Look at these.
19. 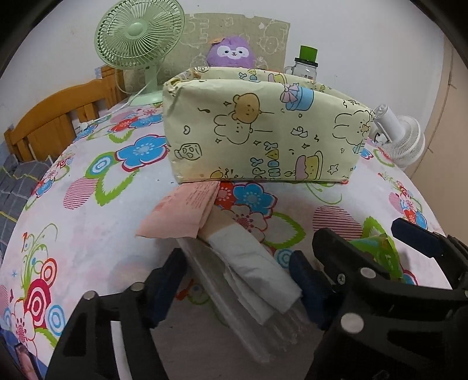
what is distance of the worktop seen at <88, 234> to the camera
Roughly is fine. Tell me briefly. About 5 inches from the camera.
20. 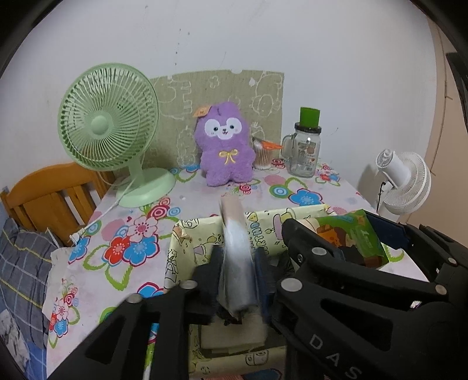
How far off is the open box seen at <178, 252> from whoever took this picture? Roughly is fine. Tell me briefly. Looks like 7 inches.
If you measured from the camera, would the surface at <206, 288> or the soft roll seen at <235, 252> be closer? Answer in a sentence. That's the surface at <206, 288>.
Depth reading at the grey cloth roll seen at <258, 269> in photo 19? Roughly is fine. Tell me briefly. Roughly 4 inches from the viewpoint.
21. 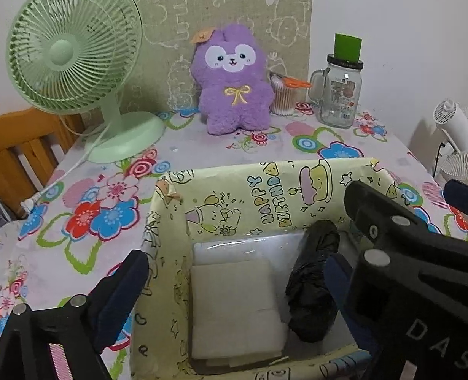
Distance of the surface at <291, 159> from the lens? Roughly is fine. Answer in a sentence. It's 14 inches away.
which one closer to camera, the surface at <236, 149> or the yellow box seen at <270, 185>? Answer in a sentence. The yellow box seen at <270, 185> is closer to the camera.
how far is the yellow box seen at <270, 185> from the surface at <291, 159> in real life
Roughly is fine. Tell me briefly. ~7 inches
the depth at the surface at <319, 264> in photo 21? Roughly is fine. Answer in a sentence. The surface at <319, 264> in photo 21 sits about 7 inches away.
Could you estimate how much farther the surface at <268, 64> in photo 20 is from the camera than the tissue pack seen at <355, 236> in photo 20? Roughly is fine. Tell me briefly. Roughly 11 inches.
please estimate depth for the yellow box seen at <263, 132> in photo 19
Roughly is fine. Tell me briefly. Somewhere near 5 inches.
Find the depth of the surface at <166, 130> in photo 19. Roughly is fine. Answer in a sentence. Its depth is about 5 inches.
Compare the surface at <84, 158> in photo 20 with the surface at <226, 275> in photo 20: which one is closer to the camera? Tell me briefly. The surface at <226, 275> in photo 20, it seems.
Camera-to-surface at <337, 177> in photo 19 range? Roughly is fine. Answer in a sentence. It's about 7 inches away.
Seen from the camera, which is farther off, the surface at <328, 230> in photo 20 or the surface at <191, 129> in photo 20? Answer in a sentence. It's the surface at <191, 129> in photo 20.
